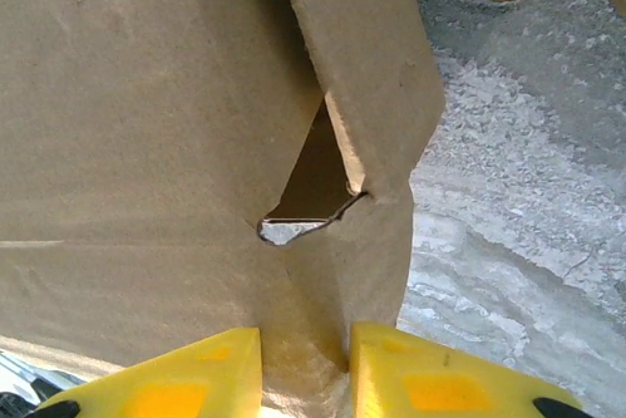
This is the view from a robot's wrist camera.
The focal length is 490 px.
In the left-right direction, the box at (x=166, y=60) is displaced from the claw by 24 millimetres left.
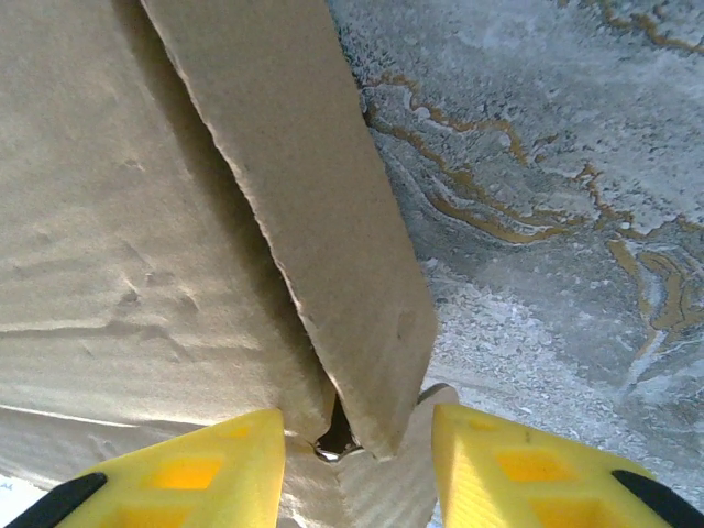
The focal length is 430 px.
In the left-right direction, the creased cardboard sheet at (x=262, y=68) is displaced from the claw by 18 millimetres left.
